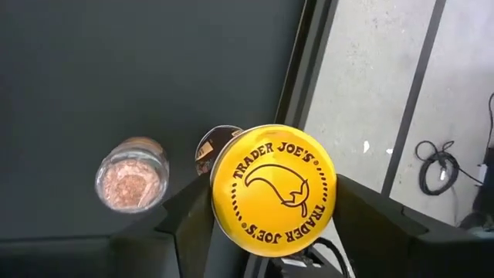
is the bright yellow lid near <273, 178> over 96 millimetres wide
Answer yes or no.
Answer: No
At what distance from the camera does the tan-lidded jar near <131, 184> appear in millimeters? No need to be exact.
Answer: The tan-lidded jar near <131, 184> is at a depth of 141 millimetres.
